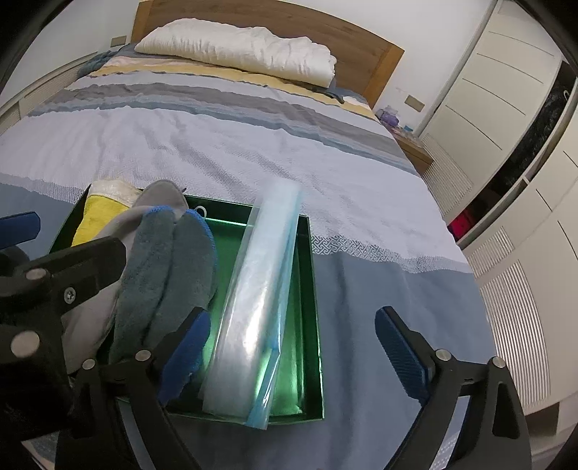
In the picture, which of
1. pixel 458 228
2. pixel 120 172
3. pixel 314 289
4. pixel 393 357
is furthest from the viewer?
pixel 458 228

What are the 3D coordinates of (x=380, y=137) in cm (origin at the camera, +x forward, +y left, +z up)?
(73.9, -31.4, 41.2)

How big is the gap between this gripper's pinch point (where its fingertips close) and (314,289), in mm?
93

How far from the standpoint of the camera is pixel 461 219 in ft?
3.95

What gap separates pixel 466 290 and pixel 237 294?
1.406 feet

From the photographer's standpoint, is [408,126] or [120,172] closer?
[120,172]

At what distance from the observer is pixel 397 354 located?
0.271 feet

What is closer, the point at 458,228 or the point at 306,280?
the point at 306,280

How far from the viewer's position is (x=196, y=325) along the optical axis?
93 mm

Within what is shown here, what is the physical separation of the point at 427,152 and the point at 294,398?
1.69 metres

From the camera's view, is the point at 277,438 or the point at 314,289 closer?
the point at 277,438

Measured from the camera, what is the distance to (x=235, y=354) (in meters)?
0.16

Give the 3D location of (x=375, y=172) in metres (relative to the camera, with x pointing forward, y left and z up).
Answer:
(0.512, -0.191, 0.184)

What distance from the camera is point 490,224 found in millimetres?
977

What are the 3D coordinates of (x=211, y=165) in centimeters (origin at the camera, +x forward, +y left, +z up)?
(32.9, 13.4, 13.1)

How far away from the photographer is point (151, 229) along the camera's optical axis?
0.17 meters

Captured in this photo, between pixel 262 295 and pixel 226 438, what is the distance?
5.31 inches

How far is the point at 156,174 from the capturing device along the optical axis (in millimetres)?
284

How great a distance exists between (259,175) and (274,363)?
0.28 metres

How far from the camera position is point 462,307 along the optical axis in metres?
0.33

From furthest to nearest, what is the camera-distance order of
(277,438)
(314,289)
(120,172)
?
(120,172) → (314,289) → (277,438)

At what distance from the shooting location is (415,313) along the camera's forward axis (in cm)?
28.2

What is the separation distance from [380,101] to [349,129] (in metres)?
1.04

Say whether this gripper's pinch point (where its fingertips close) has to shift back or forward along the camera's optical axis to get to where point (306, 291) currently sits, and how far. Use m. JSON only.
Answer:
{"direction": "forward", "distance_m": 0.102}

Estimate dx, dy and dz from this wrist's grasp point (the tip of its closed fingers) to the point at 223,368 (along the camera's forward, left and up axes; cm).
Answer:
(2.1, 5.6, -5.4)

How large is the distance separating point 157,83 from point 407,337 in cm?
94.5

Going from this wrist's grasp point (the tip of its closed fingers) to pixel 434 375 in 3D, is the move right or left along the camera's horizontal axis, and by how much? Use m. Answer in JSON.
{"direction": "right", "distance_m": 0.048}
